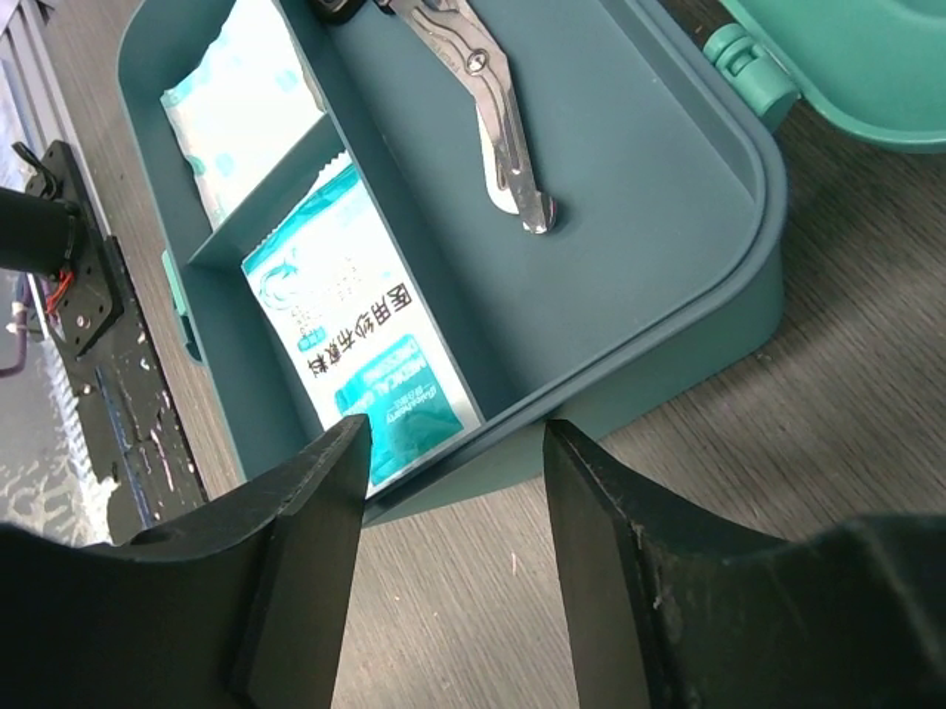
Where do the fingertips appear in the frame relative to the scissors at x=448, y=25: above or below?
Below

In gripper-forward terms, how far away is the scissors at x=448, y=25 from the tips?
Around 4.0 in

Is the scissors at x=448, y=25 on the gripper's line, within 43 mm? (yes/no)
No

